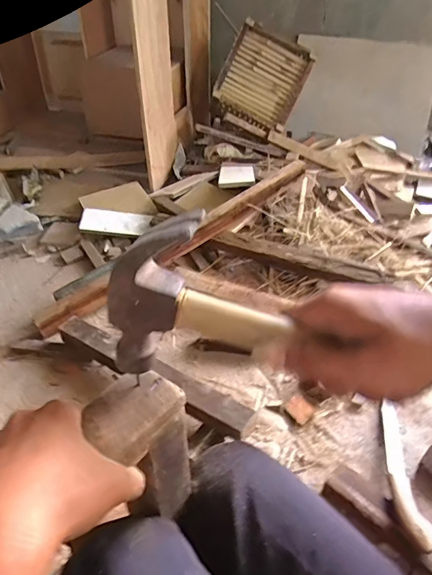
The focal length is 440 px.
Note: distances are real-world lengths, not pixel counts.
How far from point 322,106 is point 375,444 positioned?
1.581 m

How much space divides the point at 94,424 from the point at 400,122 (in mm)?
1836

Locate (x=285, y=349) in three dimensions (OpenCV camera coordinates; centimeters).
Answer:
(4.4, 3.9, 27.8)

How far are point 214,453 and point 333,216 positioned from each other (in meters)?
1.070

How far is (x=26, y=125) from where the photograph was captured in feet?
6.304

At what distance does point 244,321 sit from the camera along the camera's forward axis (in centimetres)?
28.6

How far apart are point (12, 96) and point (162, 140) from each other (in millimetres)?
1005

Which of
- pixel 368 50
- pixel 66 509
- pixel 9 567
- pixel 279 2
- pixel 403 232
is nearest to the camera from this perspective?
pixel 9 567

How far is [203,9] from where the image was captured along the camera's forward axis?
178.2 cm

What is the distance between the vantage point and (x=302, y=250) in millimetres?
1228

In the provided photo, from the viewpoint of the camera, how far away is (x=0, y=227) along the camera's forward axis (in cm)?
144.8

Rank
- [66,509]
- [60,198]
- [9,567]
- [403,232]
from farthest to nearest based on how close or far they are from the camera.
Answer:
[60,198]
[403,232]
[66,509]
[9,567]

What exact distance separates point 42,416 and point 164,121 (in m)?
1.507

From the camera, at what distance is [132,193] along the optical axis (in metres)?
1.517

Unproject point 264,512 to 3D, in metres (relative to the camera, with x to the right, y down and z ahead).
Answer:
(0.045, 0.209, 0.408)

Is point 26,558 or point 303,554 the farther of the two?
point 303,554

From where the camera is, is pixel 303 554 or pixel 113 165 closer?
pixel 303 554

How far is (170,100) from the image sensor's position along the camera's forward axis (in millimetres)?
1628

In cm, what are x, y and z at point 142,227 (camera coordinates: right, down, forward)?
(-23.7, -19.6, 142.4)

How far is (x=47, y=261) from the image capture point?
4.507ft

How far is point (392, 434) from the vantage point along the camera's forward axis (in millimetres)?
928

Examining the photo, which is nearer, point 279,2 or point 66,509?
point 66,509

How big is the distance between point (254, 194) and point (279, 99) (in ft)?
1.985
